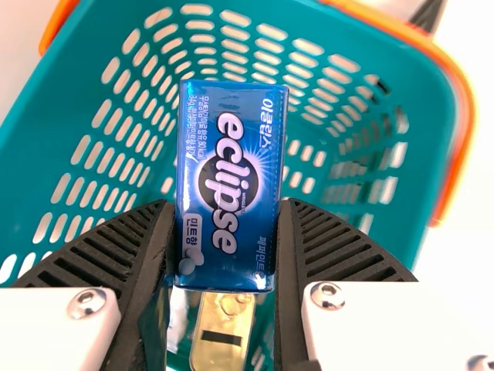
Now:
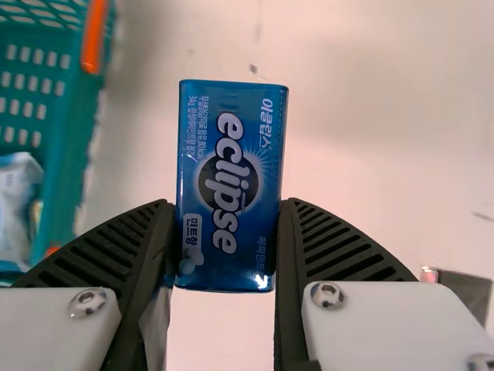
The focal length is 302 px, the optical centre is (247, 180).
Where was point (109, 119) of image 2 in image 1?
hidden
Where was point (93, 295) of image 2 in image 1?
on the gripper
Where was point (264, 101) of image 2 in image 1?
moved
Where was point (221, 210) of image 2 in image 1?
moved
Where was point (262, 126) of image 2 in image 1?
moved
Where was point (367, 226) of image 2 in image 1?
out of view
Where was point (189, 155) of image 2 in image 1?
moved
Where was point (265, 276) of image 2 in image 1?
moved
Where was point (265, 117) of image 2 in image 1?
moved
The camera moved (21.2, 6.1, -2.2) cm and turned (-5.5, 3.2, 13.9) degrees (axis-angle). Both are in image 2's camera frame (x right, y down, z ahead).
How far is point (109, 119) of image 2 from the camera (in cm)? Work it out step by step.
In image 1: hidden, so can't triangulate
Estimated depth: about 26.5 cm
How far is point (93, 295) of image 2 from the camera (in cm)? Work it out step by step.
In image 1: it moves with the camera, so can't triangulate
Estimated depth: about 6.7 cm
